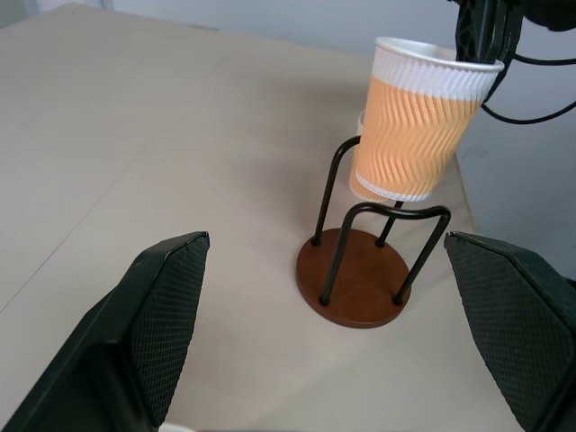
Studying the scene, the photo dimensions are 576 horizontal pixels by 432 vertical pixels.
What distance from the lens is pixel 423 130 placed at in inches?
8.52

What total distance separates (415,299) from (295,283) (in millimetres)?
107

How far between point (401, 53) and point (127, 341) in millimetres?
202

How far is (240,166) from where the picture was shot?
1.355 feet

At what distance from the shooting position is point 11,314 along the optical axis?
0.27 metres

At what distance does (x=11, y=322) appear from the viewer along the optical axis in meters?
0.26

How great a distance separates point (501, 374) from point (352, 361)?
208 mm

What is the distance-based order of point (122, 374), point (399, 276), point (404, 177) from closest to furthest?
1. point (122, 374)
2. point (404, 177)
3. point (399, 276)

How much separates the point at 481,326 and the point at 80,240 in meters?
0.33

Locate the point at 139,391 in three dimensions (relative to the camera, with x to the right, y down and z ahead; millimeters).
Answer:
(-27, 31, 63)

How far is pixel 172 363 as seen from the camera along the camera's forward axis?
0.246 feet

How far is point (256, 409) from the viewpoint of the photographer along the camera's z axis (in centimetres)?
23.5

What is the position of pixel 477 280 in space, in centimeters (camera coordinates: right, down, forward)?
(4.6, 1.5, 8.7)

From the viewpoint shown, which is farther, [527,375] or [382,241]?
[382,241]

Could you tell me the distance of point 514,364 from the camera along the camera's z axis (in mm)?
71

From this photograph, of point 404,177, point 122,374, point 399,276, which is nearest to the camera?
point 122,374

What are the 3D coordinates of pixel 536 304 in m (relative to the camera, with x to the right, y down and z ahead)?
(0.046, 0.016, 0.065)

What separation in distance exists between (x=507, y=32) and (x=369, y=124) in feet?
0.31

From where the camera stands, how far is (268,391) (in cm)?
24.5

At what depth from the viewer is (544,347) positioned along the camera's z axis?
2.49 inches

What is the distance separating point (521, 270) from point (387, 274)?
9.98 inches

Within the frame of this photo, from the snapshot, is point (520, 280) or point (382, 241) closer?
point (520, 280)

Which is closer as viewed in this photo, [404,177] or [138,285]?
[138,285]
